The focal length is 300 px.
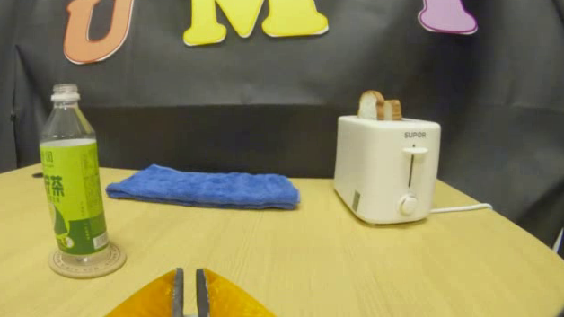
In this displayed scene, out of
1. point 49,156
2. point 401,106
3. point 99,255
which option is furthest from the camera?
point 401,106

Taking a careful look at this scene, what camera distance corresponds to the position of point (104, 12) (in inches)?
25.13

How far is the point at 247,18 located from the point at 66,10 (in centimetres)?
68.3

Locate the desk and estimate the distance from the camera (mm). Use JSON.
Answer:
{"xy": [336, 283], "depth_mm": 260}

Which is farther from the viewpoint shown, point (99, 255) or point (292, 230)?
point (292, 230)

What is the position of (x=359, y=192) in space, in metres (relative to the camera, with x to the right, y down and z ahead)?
(0.121, 0.058, 0.424)

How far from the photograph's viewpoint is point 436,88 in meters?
0.55

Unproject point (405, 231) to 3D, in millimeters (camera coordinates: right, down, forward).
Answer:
(187, 116, 378)

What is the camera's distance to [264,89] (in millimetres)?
612

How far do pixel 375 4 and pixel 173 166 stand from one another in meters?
0.66

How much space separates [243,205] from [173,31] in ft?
1.70

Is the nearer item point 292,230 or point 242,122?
point 292,230

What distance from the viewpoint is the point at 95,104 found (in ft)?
2.19

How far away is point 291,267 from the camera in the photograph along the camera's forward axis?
0.953 feet

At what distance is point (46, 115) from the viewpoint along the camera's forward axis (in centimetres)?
69.1

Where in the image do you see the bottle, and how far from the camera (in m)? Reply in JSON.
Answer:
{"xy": [74, 184], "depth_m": 0.198}

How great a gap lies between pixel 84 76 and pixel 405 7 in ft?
2.92

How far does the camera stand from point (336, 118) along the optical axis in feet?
1.97

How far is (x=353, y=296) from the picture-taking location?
23.5 centimetres
